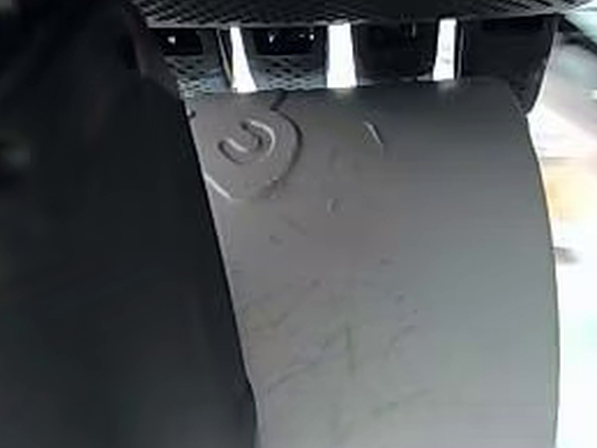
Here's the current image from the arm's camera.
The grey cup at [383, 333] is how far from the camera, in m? 0.087 metres
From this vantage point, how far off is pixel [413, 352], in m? 0.087 metres
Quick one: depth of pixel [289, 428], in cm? 8.8 centimetres
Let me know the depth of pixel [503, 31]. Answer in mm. 106 millimetres
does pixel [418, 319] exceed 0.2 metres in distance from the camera no
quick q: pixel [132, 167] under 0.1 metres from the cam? yes
